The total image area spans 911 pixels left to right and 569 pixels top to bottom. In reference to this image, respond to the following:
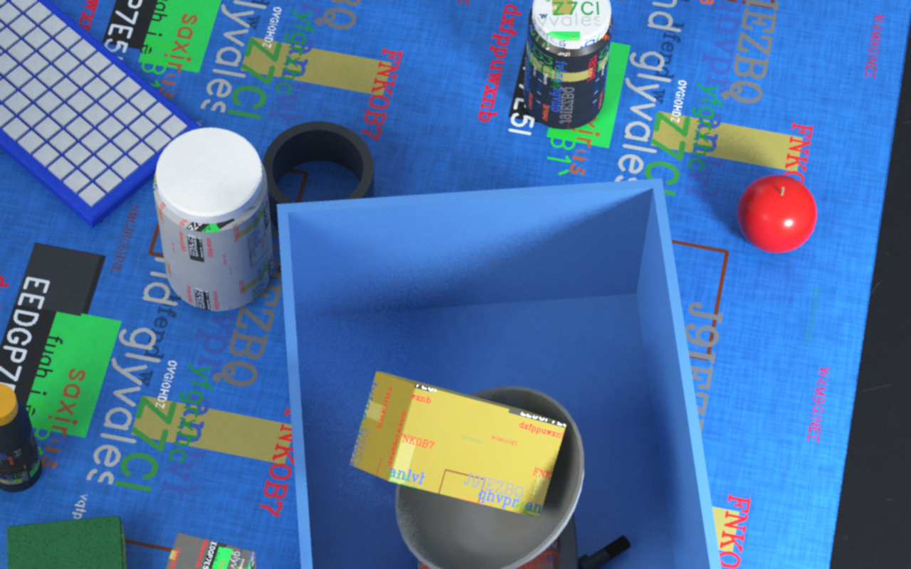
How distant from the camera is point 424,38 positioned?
2323 mm

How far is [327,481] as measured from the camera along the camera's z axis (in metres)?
2.10

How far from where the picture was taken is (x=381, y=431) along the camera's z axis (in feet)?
6.26

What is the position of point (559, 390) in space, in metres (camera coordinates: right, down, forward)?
(0.085, 0.086, 2.149)

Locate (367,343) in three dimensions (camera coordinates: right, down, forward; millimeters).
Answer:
(-72, 48, 2167)

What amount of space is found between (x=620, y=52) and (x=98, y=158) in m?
0.47

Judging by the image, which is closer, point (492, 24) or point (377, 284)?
point (377, 284)

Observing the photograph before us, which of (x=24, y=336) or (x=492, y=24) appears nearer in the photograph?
(x=24, y=336)

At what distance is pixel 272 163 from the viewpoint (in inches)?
86.65

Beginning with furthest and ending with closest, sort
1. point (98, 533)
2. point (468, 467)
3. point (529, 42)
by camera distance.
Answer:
point (529, 42) → point (98, 533) → point (468, 467)

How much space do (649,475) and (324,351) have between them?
0.935 ft

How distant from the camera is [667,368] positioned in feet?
6.70

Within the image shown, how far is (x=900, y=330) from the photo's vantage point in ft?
9.57

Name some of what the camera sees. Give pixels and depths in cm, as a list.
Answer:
- box (457, 444): 190.5 cm

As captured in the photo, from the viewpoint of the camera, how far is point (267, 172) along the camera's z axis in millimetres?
2195

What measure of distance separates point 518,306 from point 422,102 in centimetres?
22.0

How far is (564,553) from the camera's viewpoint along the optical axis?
200.7 cm

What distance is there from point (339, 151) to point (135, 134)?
6.93 inches
